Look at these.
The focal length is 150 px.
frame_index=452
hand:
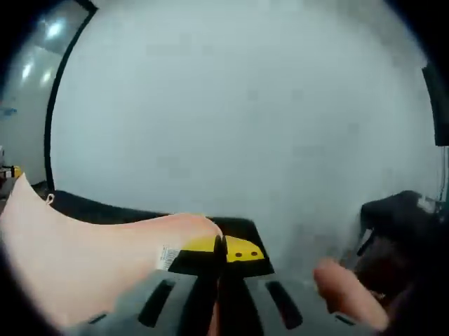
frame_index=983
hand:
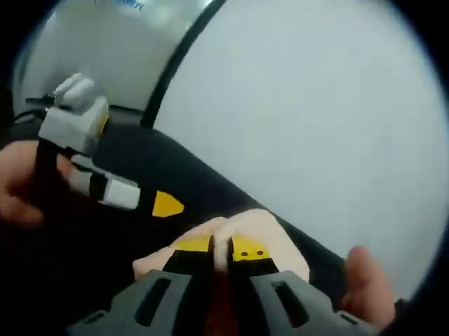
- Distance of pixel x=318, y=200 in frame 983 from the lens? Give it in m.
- Looks like 0.366 m.
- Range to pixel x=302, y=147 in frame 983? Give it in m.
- Close to 0.386 m.
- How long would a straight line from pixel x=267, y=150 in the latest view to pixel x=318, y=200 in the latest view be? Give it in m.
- 0.225 m or so.
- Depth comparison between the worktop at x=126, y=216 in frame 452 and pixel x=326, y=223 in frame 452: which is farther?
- My answer is pixel x=326, y=223 in frame 452.
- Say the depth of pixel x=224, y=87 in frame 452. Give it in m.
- Maybe 0.438 m.
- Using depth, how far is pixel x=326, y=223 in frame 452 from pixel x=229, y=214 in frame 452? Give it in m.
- Around 0.456 m.
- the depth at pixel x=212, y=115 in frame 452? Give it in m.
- The depth is 0.451 m.
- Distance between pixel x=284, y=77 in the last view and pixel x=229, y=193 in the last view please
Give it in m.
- 0.412 m or so.
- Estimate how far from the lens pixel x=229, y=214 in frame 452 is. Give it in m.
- It's about 0.505 m away.
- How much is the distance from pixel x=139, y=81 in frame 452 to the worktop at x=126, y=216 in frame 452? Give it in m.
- That's roughly 0.509 m.
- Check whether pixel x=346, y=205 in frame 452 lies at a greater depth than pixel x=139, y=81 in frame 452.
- Yes.
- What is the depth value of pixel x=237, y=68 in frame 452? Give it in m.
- It's about 0.428 m away.
